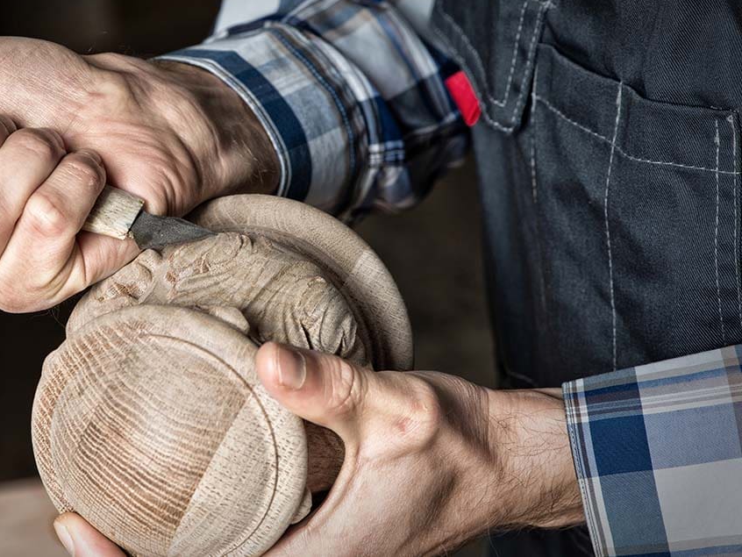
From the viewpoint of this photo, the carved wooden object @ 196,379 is 452 mm away.
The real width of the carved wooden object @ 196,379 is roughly 97 mm.
